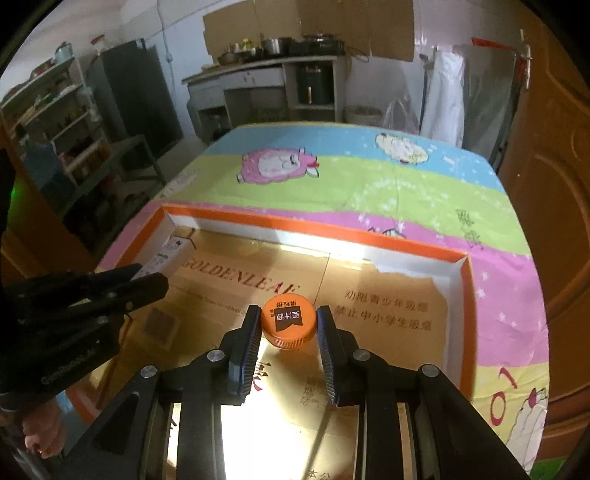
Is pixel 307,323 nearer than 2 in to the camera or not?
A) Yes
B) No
B
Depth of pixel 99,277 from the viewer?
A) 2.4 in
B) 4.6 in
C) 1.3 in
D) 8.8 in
B
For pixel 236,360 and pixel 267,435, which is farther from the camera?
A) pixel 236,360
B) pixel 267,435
B
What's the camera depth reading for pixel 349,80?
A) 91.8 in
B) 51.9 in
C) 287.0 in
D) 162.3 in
B
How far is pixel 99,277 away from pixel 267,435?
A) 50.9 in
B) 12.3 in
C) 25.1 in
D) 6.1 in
D
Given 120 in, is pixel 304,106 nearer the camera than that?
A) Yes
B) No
A
